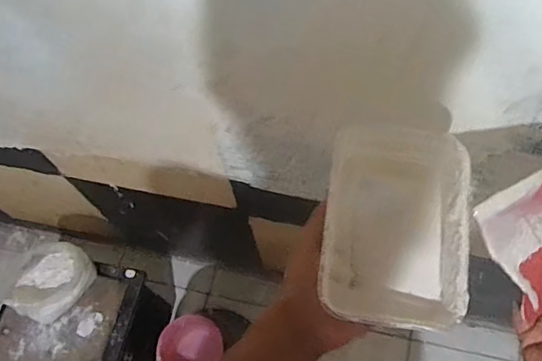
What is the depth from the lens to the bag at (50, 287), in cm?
107.9
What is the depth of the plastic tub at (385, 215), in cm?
44.4
